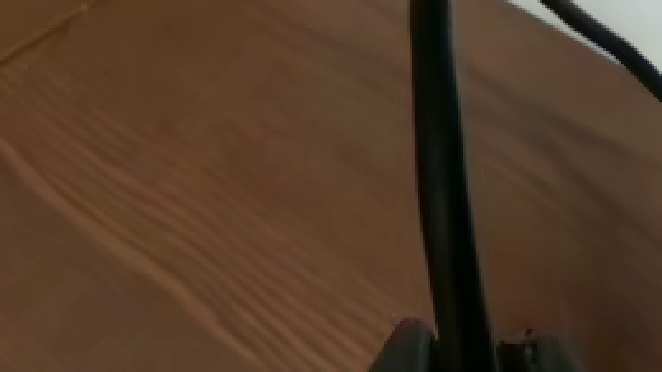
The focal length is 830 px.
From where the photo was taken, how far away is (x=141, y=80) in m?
0.622

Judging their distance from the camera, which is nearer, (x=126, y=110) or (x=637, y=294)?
(x=637, y=294)

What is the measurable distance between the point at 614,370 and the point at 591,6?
0.280 metres

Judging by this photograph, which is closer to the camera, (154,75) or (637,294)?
(637,294)

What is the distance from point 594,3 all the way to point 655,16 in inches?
2.01

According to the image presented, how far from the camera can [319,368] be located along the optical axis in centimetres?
50.5

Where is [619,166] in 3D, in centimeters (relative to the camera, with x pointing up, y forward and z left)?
(1.2, 58.3, -21.1)

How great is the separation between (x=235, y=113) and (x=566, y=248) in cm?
25.0

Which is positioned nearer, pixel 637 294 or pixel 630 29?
pixel 637 294

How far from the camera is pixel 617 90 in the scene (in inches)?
24.54

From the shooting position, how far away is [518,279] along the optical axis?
0.536 meters

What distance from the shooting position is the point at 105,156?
586 mm

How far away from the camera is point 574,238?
550 mm

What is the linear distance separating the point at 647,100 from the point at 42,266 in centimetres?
43.8

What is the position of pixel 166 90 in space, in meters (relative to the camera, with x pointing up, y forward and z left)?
(0.070, 0.616, 0.114)

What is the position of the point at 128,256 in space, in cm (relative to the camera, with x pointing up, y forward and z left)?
(-4.1, 54.5, 12.0)

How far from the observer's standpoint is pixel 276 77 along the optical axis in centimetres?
62.6

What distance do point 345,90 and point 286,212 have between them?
111 millimetres

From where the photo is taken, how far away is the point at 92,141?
59.2 cm

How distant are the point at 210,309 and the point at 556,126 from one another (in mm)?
275

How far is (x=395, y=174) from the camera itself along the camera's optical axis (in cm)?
57.8
